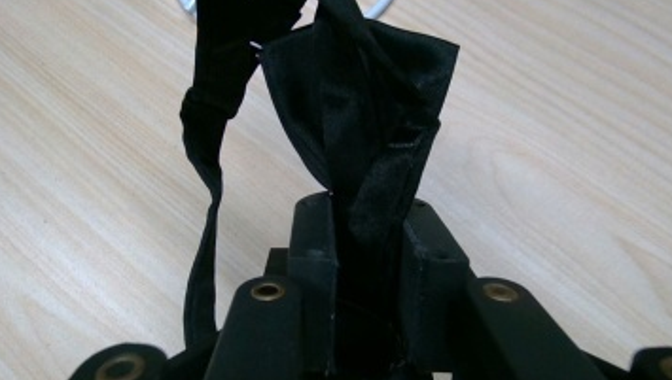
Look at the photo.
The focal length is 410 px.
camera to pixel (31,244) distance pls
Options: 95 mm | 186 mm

186 mm

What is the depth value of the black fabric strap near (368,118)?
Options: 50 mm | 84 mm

84 mm

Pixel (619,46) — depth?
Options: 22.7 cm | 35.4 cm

22.7 cm

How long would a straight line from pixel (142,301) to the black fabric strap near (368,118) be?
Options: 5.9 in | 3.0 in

5.9 in

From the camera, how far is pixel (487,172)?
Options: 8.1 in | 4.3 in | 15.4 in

8.1 in

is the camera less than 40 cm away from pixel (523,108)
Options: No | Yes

Yes

